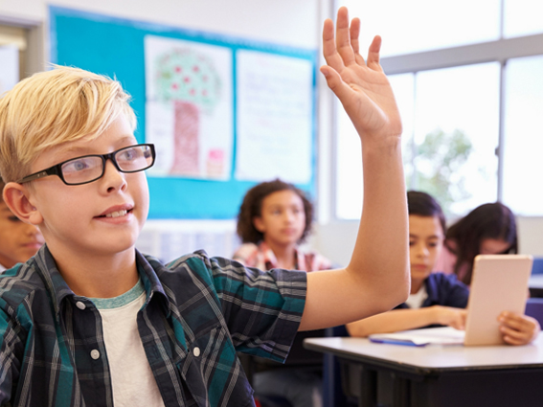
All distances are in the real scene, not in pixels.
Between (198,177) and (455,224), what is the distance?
293 centimetres

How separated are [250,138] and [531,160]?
2304 millimetres

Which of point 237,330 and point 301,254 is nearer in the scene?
point 237,330

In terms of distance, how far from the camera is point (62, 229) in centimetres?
95

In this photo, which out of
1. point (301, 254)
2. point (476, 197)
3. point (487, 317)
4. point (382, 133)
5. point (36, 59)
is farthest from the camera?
point (476, 197)

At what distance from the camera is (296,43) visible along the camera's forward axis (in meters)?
6.28

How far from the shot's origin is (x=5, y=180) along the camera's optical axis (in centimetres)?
101

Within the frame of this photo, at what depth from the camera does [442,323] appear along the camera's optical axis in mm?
2188

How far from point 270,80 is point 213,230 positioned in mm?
1471

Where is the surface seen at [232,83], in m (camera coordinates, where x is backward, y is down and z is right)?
(-5.81, -1.04, -0.34)

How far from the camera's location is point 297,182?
6313mm

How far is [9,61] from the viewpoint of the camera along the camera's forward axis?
15.3 feet

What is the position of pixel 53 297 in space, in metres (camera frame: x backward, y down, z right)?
(-0.95, 0.14, -0.31)

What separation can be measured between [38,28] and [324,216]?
315cm

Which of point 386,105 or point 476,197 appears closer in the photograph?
point 386,105

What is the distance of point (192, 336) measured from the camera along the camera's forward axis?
3.35ft

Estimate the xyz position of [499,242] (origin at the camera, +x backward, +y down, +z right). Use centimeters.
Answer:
(-296, 17, 98)

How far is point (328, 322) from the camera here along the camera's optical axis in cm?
110

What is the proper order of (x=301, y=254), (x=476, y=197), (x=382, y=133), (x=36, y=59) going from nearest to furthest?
(x=382, y=133) → (x=301, y=254) → (x=36, y=59) → (x=476, y=197)

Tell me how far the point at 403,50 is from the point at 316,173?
1385 millimetres

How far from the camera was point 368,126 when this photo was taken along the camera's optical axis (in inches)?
38.4

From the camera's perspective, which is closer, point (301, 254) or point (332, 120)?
point (301, 254)

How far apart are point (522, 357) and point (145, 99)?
410 centimetres
